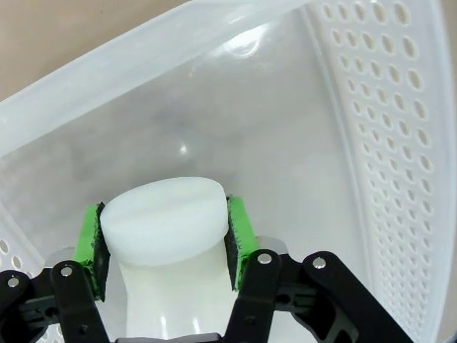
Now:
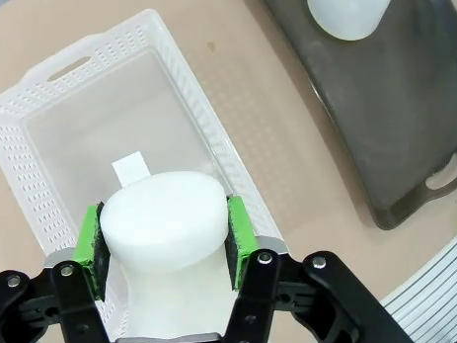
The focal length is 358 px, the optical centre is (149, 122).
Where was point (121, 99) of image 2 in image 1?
[219, 123]
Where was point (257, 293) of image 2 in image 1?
on the gripper
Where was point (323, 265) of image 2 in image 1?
on the gripper
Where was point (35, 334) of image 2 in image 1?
on the gripper
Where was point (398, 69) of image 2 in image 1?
out of view
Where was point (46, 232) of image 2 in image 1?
out of view
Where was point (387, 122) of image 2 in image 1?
out of view
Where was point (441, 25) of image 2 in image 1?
out of view
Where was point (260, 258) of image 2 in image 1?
on the gripper
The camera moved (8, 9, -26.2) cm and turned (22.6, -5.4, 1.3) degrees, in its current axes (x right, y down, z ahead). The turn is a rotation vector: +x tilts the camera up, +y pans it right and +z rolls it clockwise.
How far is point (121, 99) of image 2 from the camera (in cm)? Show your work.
Match in image 1: (219, 123)
Lens distortion: small
Corrected for the turn = (219, 123) rotated by (-22.6, 5.4, -1.3) degrees = (265, 272)
Shift in y = 272 − 99 = 173 px
Pixels from centre = 272 − 122 = 150 px
Depth = (focal length × move down − pixels from centre × move ahead) / shift = (358 × 9 − 150 × (-26.2)) / 173 = (3222 − (-3930)) / 173 = 7152 / 173 = 41.3 cm
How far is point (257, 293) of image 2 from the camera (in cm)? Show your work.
Match in image 1: it moves with the camera, so can't triangulate
Depth ≈ 8.7 cm
